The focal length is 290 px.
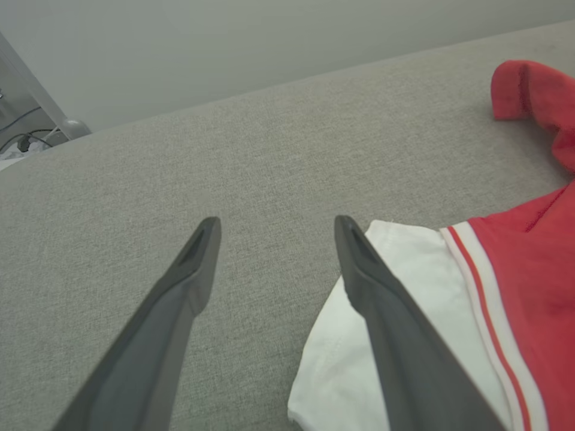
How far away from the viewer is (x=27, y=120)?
97.3 centimetres

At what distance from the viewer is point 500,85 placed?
0.245 m

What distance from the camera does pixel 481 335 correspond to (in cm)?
17.1

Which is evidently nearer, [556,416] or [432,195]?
[556,416]

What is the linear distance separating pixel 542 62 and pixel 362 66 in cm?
19.4

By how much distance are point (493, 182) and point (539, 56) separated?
233 millimetres

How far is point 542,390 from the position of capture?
6.05 inches

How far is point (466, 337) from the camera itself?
0.564 ft

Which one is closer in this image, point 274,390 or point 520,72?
point 274,390

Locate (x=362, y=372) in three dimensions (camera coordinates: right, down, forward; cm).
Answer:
(4.1, 8.6, 16.6)

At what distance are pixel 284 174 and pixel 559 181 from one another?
0.206 m

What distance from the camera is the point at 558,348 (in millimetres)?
162

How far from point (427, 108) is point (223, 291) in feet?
0.814

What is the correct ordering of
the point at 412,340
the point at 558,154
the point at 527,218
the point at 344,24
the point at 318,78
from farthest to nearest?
the point at 344,24
the point at 318,78
the point at 558,154
the point at 527,218
the point at 412,340

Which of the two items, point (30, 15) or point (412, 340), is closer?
point (412, 340)

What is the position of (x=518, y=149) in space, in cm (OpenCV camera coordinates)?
(18.7, -5.3, 24.4)

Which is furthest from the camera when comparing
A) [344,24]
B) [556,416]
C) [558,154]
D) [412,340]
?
[344,24]

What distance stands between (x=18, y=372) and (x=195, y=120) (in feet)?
0.855

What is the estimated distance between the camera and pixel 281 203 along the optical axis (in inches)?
9.01

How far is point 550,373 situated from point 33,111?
1476 mm

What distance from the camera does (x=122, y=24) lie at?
0.417 meters

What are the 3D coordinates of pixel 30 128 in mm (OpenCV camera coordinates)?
(-915, -310, 940)

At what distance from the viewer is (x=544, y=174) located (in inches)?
9.03
